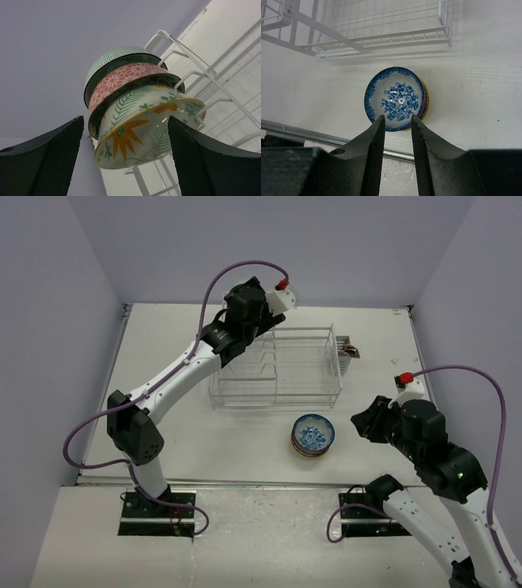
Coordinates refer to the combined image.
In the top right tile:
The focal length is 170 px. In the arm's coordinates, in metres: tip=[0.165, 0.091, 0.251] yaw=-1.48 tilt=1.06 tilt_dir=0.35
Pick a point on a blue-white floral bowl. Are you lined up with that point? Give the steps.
Blue-white floral bowl: pixel (395, 98)
Spot straight below the gripper: (447, 114)
Gap right in the picture: about -0.090 m
Gap up in the picture: about 0.032 m
Picture right, in the arm's axes = (cos(yaw), sin(yaw)) = (cos(-1.48), sin(-1.48)) = (0.091, -0.996)
Picture up, in the arm's axes = (-sin(yaw), cos(yaw)) = (0.996, 0.091)
Move = gap right * picture right + gap up * picture up = -0.090 * (0.091, -0.996) + 0.032 * (0.996, 0.091) = (0.024, 0.093) m
Target = tip + move = (0.165, 0.091) + (0.024, 0.093) = (0.189, 0.184) m
Distance to move = sqrt(0.024^2 + 0.093^2) = 0.096 m
Lined up (within 0.02 m)? 0.096 >= 0.02, so no
